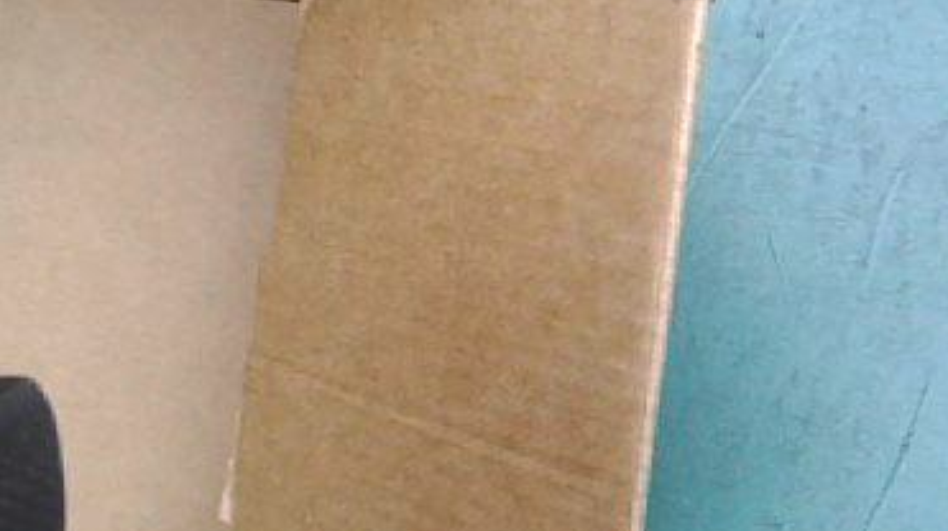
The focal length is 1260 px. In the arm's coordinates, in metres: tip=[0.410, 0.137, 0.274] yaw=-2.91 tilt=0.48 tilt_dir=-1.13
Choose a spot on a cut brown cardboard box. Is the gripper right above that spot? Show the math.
Cut brown cardboard box: pixel (65, 75)
Going straight down, the gripper lands at: (588, 391)
Offset right in the picture: about -0.145 m
Offset up in the picture: about 0.070 m
Picture right, in the arm's axes = (cos(yaw), sin(yaw)) = (cos(-2.91), sin(-2.91)) = (-0.973, -0.230)
Picture up, in the arm's axes = (-sin(yaw), cos(yaw)) = (0.230, -0.973)
Move = offset right * picture right + offset up * picture up = -0.145 * (-0.973, -0.230) + 0.070 * (0.230, -0.973) = (0.157, -0.035) m
Target = tip + move = (0.410, 0.137) + (0.157, -0.035) = (0.567, 0.102) m
Length of the move = sqrt(0.157^2 + (-0.035)^2) = 0.161 m
Lined up (within 0.02 m)? 0.161 >= 0.02, so no
